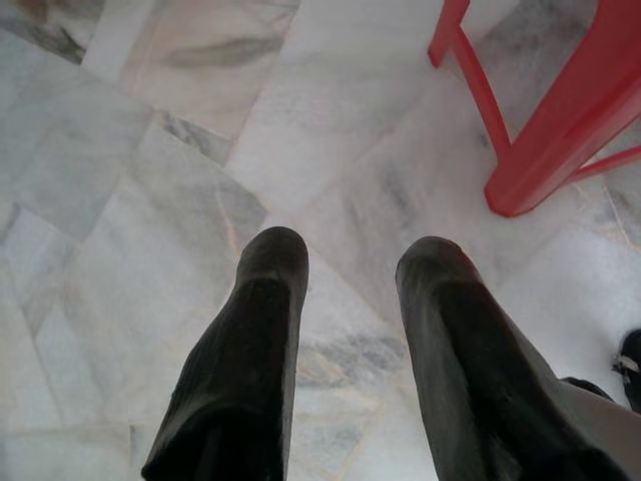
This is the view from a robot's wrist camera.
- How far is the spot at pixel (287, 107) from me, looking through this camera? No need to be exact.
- Roughly 77 centimetres.
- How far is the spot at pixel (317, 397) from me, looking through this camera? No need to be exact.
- Roughly 70 centimetres.
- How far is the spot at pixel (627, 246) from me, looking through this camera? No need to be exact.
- Roughly 63 centimetres.
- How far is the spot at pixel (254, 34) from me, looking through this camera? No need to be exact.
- Roughly 81 centimetres.
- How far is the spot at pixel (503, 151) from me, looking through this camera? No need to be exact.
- Roughly 57 centimetres.
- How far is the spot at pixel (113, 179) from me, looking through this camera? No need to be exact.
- Roughly 85 centimetres.
